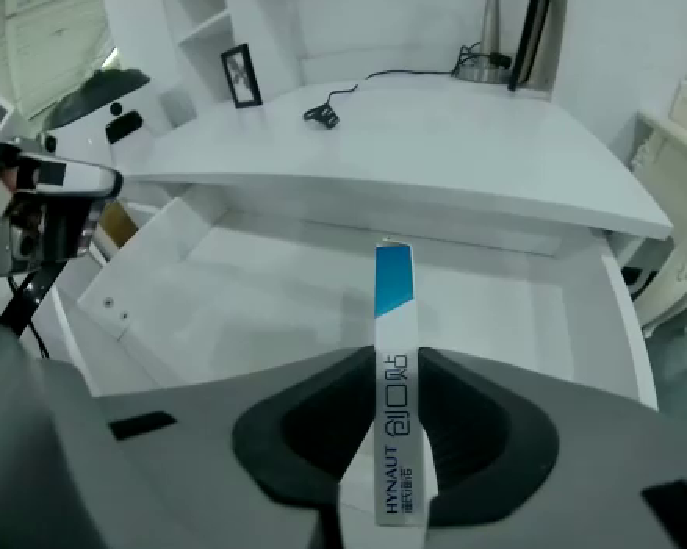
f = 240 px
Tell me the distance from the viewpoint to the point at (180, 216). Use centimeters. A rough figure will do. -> 35
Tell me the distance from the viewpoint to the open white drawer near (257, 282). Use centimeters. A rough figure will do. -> 31
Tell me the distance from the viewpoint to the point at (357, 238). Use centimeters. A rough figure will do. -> 31
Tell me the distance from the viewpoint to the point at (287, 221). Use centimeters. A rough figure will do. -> 37
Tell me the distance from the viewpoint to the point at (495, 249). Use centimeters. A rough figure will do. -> 25
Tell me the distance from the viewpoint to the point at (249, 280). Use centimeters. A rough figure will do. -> 31
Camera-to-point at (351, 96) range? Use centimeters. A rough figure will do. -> 38
